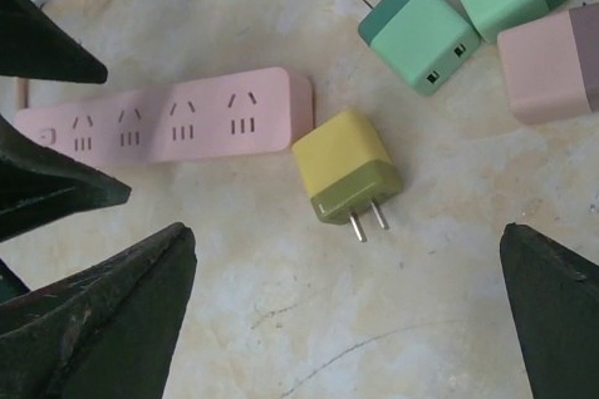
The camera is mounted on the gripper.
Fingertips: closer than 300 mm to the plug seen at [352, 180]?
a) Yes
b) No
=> a
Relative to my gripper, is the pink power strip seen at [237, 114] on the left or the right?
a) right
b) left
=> b
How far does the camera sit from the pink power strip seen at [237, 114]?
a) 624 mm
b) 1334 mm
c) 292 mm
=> c
